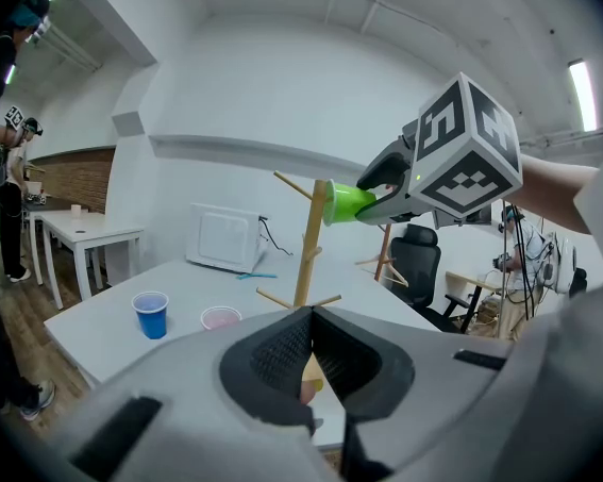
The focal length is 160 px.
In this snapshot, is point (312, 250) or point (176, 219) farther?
point (176, 219)

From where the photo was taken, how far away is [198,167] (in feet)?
3.508

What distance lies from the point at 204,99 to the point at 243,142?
1.712 feet

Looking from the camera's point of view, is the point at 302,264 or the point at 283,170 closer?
the point at 302,264

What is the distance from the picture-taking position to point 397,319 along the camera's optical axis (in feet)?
1.514

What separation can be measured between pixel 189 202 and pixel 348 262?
1.317 meters

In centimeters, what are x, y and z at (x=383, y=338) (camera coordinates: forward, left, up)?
(6.1, -3.6, -4.4)

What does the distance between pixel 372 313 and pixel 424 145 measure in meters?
0.531

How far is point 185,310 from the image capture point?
0.350 metres

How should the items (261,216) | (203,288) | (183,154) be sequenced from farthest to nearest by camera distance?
(183,154), (261,216), (203,288)

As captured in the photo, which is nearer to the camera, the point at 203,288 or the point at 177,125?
the point at 203,288

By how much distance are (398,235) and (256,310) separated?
4.274ft

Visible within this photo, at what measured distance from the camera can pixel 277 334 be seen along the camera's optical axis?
0.071 meters

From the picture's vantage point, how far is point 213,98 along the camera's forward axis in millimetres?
863

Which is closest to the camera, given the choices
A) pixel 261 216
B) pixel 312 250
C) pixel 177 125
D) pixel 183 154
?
pixel 312 250

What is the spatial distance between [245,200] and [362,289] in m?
0.973

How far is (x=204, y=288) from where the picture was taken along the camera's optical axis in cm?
47.2

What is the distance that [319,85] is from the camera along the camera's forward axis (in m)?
0.902

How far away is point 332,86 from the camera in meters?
0.908

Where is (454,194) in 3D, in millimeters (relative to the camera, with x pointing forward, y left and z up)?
(91, -119, 34)

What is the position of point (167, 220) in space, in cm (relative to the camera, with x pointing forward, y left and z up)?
(110.1, 110.3, 14.5)

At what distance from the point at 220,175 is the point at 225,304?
1.034 meters

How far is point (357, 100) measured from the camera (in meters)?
0.940
